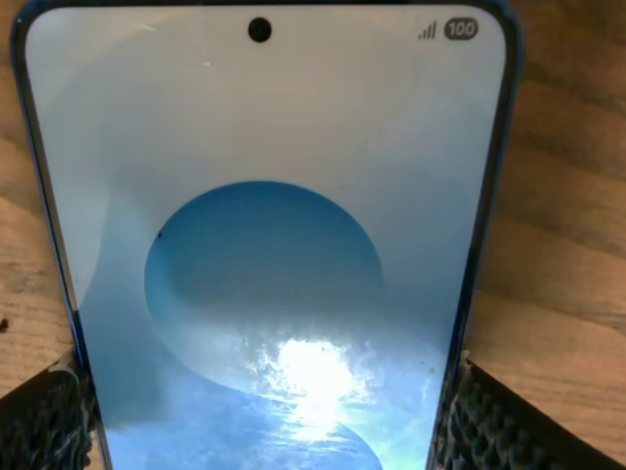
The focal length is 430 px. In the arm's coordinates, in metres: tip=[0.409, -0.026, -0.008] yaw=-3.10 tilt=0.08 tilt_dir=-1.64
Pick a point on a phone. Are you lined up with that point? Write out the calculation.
Phone: pixel (268, 131)
Spot straight below the gripper: (269, 384)
Gap right in the image ≈ -0.001 m
Gap up in the image ≈ 0.056 m
Image right, in the arm's axes = (cos(yaw), sin(yaw)) = (cos(-3.10), sin(-3.10)) = (-0.999, -0.042)
Image up, in the arm's axes = (-sin(yaw), cos(yaw)) = (0.042, -0.999)
Move = gap right × image right + gap up × image up = -0.001 × (-0.999, -0.042) + 0.056 × (0.042, -0.999) = (0.003, -0.056) m
New position = tip + move = (0.409, -0.026) + (0.003, -0.056) = (0.412, -0.082) m
Length of the move = √(0.003² + (-0.056)²) = 0.056 m
Lined up (within 0.02 m)? 0.056 ≥ 0.02, so no
